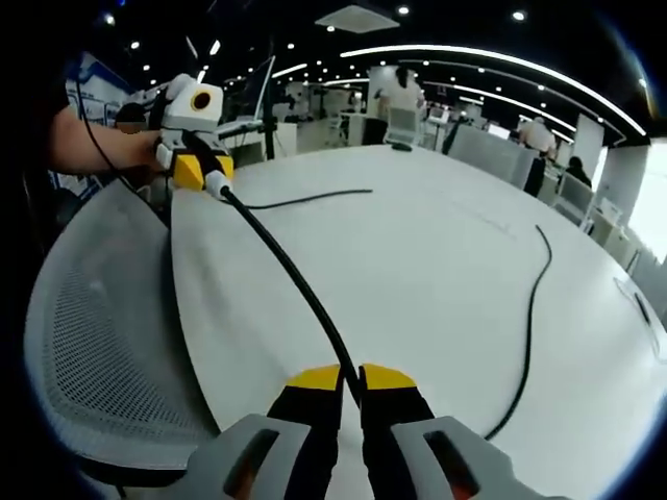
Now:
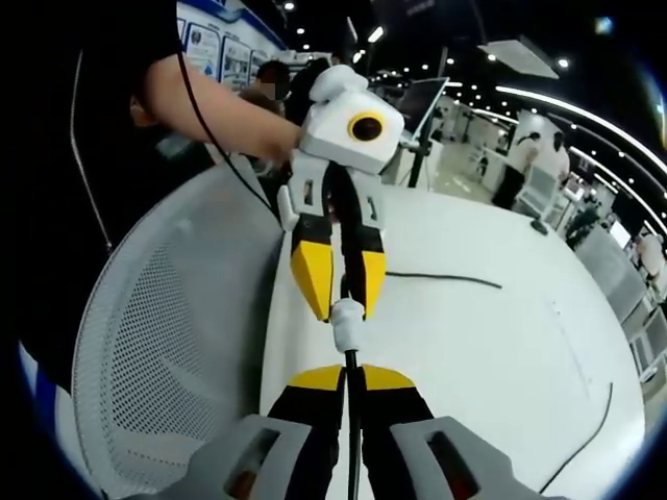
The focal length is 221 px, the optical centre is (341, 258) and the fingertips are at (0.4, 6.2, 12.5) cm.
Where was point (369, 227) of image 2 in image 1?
[216, 149]
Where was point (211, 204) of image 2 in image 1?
[107, 216]
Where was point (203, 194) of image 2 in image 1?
[100, 206]
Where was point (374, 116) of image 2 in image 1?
[204, 91]
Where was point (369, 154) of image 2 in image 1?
[207, 118]
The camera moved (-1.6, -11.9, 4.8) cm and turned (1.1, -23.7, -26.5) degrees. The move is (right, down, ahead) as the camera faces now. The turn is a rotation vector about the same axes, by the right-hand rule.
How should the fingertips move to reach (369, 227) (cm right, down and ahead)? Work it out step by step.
Match in image 1: (216, 149)
Lens distortion: too large to triangulate
Estimated depth ≈ 16.7 cm
Right of the camera = (x - centre x) × depth / focal length = (369 - 341) × 16.7 / 221 = 2.1 cm
Down from the camera = (y - centre y) × depth / focal length = (227 - 258) × 16.7 / 221 = -2.3 cm
Offset = (right, down, depth) - fingertips = (2.1, -2.3, 16.7) - (0.4, 6.2, 12.5) = (1.7, -8.5, 4.2) cm
Between the fingers? no
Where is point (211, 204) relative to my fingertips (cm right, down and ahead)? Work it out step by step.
Match in image 1: (107, 216)
Lens distortion: too large to triangulate
Estimated depth ≈ 25.2 cm
Right of the camera ≈ -17.5 cm
Down from the camera ≈ -7.2 cm
Offset = (right, down, depth) - fingertips = (-17.5, -7.2, 25.2) - (0.4, 6.2, 12.5) = (-17.9, -13.4, 12.7) cm
Between the fingers? no
